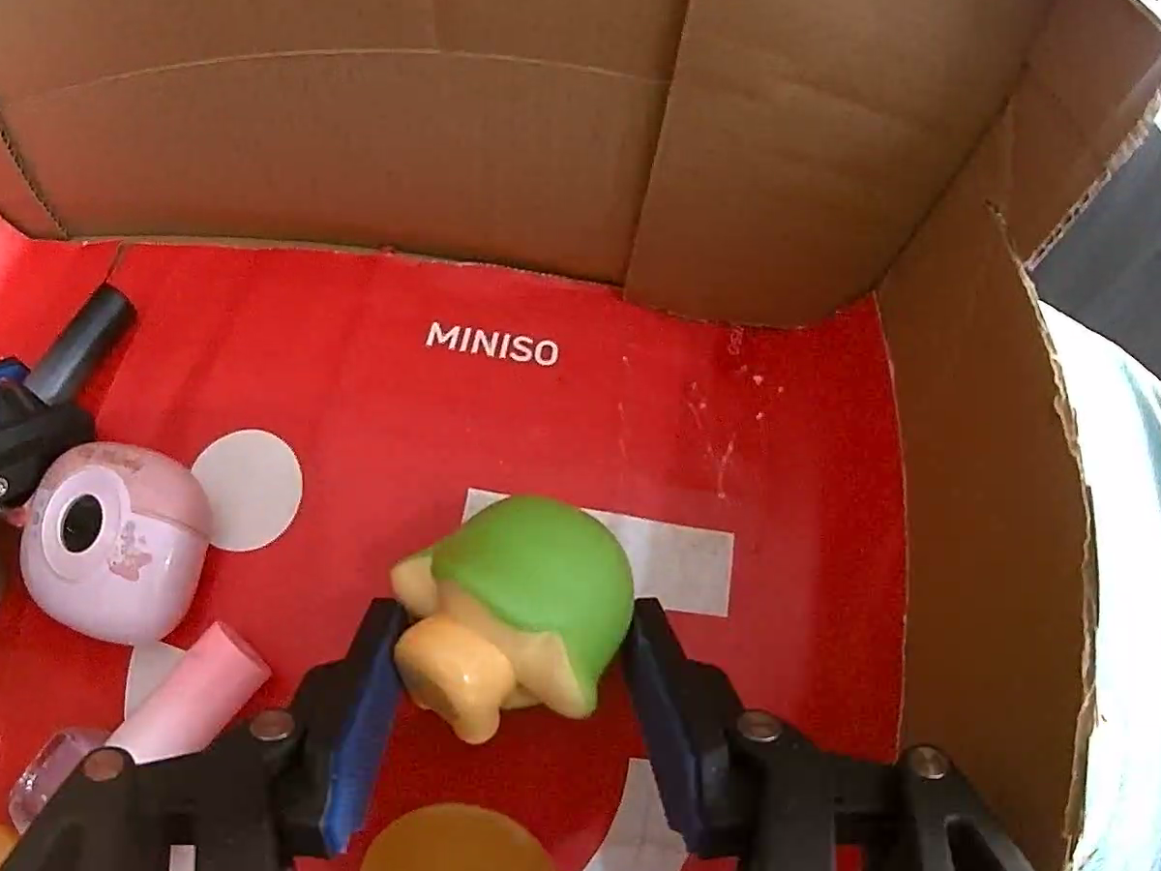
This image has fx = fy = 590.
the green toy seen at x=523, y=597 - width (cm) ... 4.4
